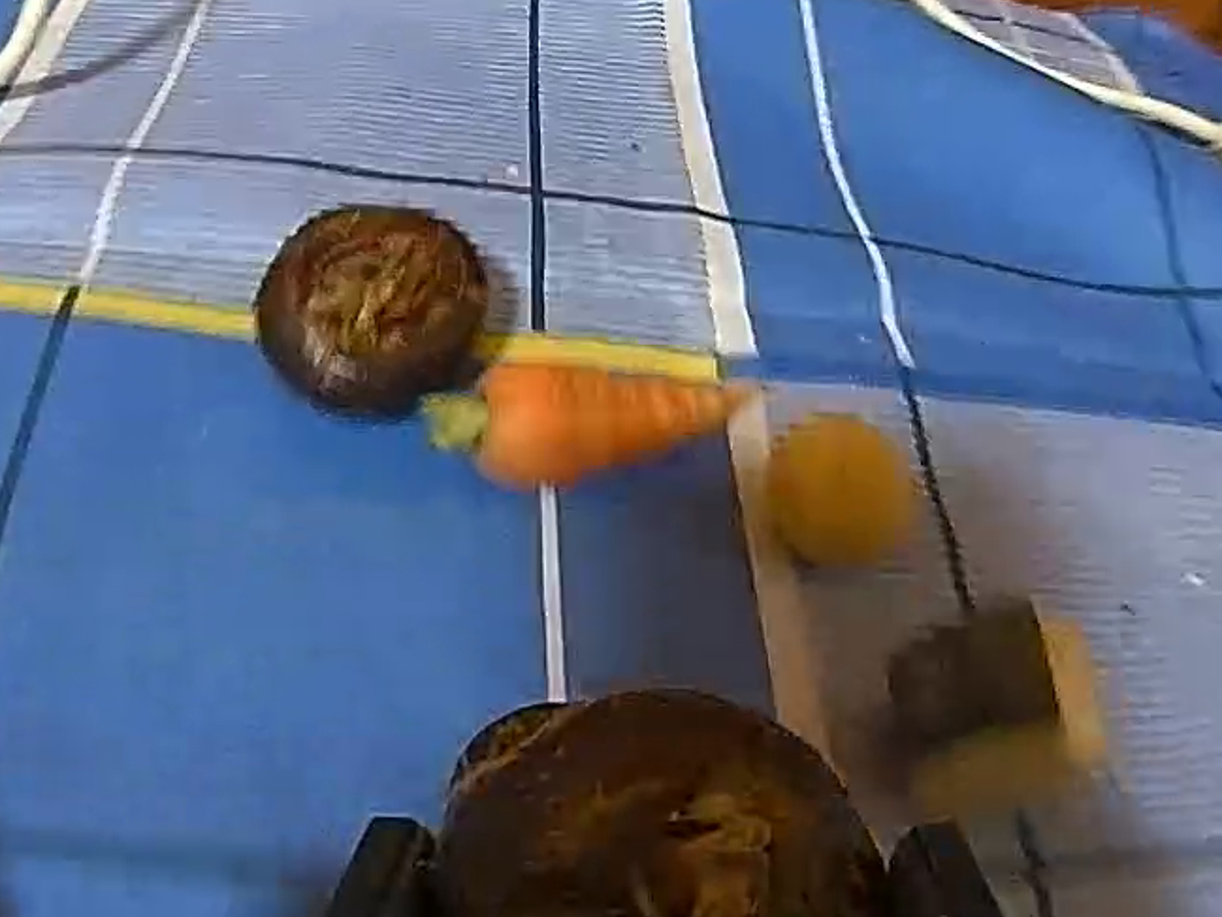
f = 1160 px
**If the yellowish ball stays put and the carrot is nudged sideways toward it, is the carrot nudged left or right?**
Right

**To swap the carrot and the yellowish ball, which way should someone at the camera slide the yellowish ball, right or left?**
Left

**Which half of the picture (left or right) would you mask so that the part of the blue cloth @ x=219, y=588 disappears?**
Left

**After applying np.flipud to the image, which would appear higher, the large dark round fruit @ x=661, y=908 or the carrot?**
The large dark round fruit

